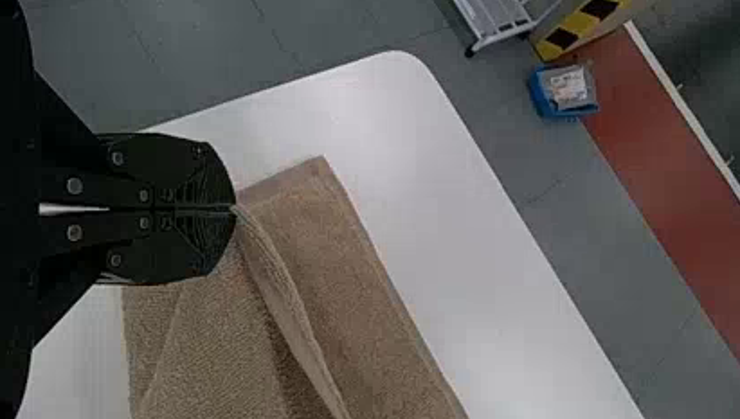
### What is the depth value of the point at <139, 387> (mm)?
I'd say 229 millimeters.

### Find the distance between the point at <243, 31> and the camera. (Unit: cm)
Its depth is about 127.4 centimeters.

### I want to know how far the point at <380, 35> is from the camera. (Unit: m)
It's 1.492 meters away.

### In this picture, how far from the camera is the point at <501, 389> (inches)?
The camera is 12.8 inches from the point at <501, 389>.

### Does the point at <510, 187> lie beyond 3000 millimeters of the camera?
nope

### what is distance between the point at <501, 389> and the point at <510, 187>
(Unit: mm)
roughly 1292 millimeters

